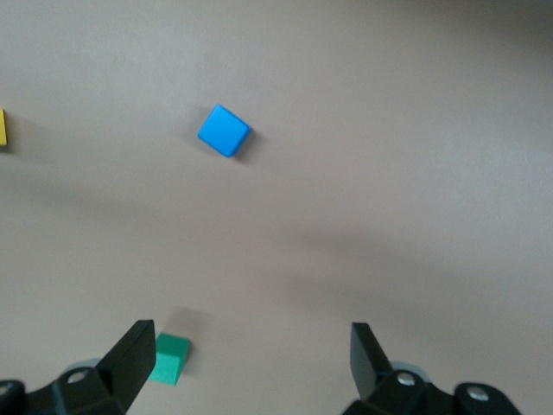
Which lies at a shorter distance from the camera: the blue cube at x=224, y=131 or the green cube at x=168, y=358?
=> The blue cube
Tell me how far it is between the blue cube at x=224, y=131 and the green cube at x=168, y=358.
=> 33.5cm
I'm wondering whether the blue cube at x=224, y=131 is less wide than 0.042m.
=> No
